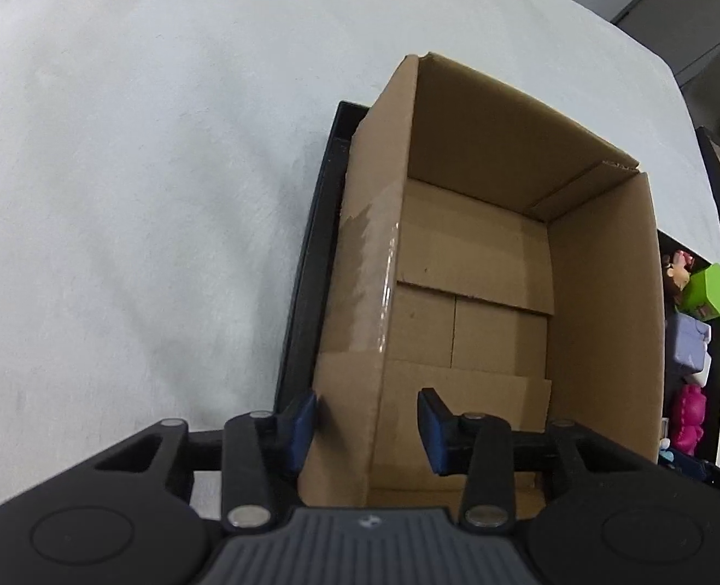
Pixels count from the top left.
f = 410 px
The point at x=212, y=553 vs the point at x=551, y=432, which is nearer the lens?
(A) the point at x=551, y=432
(B) the point at x=212, y=553
Answer:
(B) the point at x=212, y=553
What's the depth to the point at x=610, y=250?
(A) 20.4 cm
(B) 12.0 cm
(C) 34.5 cm
Answer:
(A) 20.4 cm
what depth is the point at x=649, y=419 at
(A) 15.6 cm
(B) 33.5 cm
Answer:
(A) 15.6 cm
Depth reading at the point at x=45, y=372?
(A) 10.5 cm
(B) 6.4 cm
(C) 17.0 cm
Answer:
(C) 17.0 cm
Tell me if the point at x=343, y=376 is nearer to the camera than 9 cm.
(A) No
(B) Yes
Answer:
(A) No
